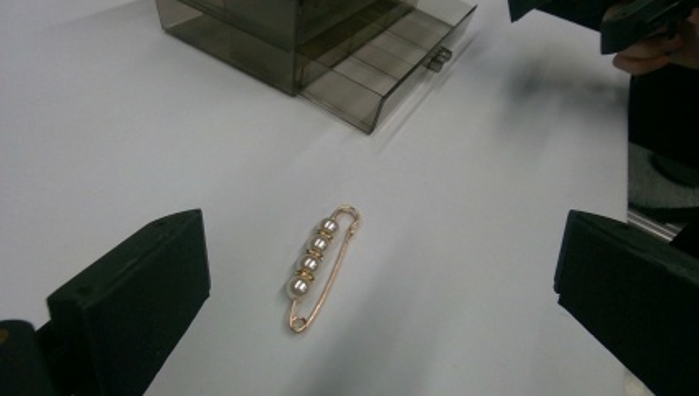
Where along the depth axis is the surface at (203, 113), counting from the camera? 244 mm.
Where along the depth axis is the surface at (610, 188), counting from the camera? 270 mm.
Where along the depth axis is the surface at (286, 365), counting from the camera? 156 mm.
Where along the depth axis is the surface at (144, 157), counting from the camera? 212 mm.
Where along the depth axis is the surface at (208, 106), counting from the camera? 249 mm.
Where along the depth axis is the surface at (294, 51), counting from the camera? 240 mm.
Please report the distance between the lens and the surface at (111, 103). 234 mm.
